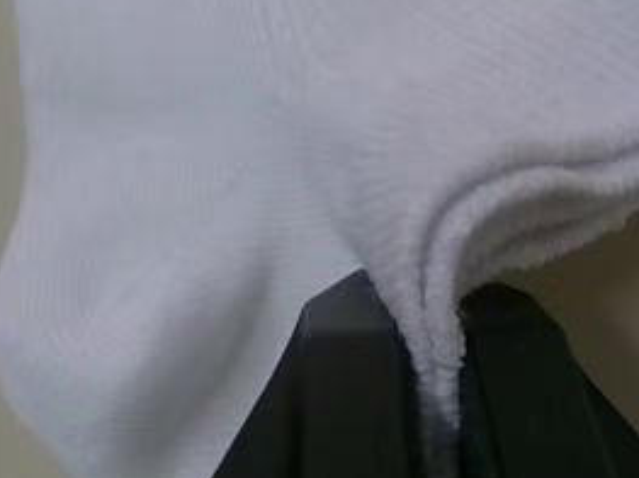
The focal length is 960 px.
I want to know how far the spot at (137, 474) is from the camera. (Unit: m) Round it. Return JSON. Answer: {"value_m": 0.11}
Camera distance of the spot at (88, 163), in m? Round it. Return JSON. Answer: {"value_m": 0.14}
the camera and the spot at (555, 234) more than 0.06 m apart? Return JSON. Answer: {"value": true}
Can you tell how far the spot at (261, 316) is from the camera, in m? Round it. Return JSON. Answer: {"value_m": 0.11}
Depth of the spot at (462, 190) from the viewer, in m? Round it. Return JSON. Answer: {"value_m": 0.08}
